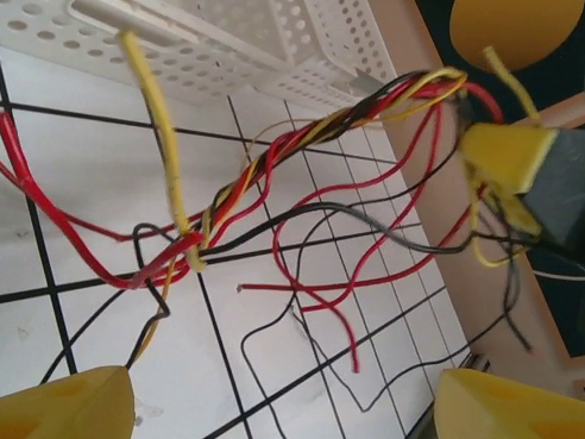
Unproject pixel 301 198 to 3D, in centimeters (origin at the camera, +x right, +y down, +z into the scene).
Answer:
(0.8, -2.1, 45.2)

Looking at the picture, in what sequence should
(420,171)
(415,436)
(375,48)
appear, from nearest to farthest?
(415,436) < (375,48) < (420,171)

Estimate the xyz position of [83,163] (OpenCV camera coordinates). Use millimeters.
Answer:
(-119, -32, 263)

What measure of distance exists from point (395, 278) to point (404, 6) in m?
0.488

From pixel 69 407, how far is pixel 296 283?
1.052ft

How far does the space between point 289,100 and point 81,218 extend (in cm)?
30.3

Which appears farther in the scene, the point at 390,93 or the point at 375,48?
the point at 375,48

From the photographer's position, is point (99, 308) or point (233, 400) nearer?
point (99, 308)

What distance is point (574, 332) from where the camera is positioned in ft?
2.255

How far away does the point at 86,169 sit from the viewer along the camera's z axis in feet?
0.864

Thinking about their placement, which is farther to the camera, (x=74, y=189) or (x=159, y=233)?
(x=159, y=233)

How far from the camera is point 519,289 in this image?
721 mm

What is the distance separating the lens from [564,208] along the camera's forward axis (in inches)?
8.96

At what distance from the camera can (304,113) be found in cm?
52.9

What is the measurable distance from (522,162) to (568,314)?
575mm

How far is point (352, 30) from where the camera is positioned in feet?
2.000

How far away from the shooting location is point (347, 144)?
0.600 m

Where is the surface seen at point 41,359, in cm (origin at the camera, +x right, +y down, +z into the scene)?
(-11.3, 6.3, 20.6)

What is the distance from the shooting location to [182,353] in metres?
0.272

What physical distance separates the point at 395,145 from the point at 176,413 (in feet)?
2.078

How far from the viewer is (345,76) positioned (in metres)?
0.455

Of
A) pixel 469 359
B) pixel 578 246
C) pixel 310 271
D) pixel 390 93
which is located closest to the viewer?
pixel 390 93

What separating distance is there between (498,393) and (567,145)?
0.592ft
